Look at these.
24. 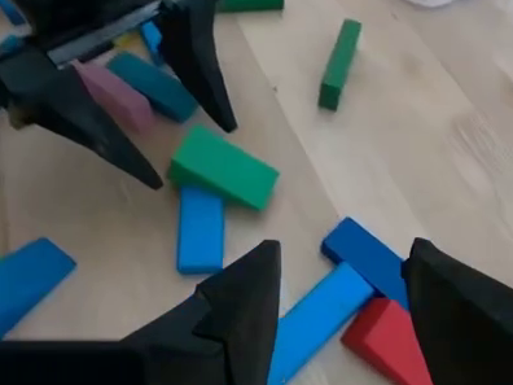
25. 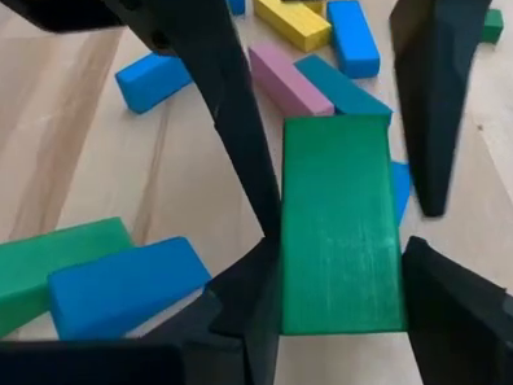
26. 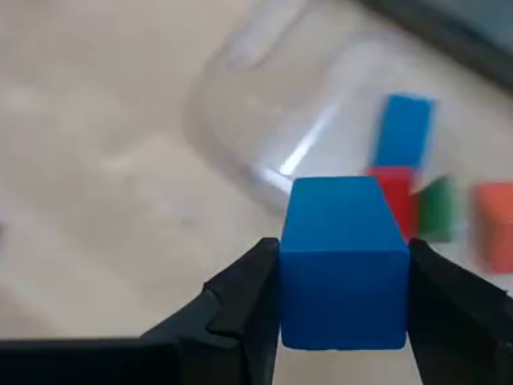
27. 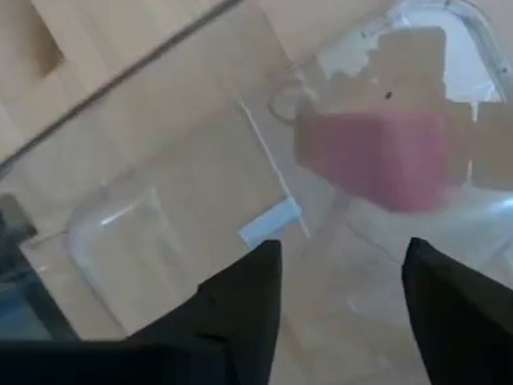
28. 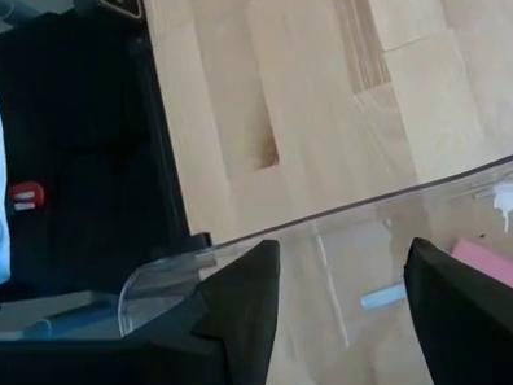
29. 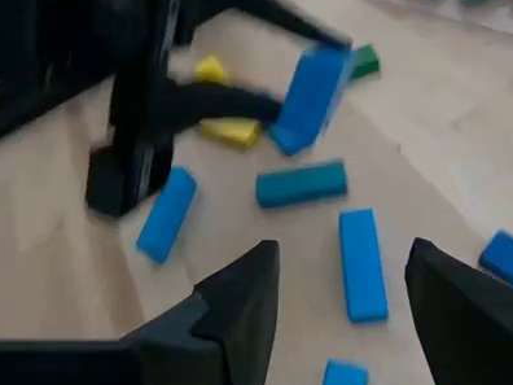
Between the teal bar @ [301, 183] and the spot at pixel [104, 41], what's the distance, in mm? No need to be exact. Looks like 189 mm.
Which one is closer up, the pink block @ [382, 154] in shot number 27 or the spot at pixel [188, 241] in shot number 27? The pink block @ [382, 154] in shot number 27, it seems.
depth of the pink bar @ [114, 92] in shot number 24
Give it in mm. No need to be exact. Approximately 285 mm.
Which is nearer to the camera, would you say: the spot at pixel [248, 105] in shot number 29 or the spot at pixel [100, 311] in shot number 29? The spot at pixel [248, 105] in shot number 29.
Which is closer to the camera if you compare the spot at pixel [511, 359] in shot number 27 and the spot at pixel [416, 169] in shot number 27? Looks like the spot at pixel [511, 359] in shot number 27.
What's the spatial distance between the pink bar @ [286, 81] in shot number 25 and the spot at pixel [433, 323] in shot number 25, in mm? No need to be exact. Roughly 185 mm in a straight line.
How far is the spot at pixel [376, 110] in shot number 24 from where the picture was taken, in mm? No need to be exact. The spot at pixel [376, 110] in shot number 24 sits about 306 mm away.
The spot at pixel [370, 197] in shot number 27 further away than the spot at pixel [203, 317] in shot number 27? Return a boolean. True
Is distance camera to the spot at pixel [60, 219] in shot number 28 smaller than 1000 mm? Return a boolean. True
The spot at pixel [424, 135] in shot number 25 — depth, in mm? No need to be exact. Its depth is about 107 mm.
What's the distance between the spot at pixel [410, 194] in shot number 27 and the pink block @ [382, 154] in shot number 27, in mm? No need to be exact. My estimate is 21 mm.
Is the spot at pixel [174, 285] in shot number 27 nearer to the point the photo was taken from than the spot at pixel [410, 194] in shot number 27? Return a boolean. False
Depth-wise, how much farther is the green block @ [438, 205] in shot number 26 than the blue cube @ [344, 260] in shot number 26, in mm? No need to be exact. Something like 137 mm.
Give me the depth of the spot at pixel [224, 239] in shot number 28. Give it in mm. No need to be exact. Looks like 341 mm.
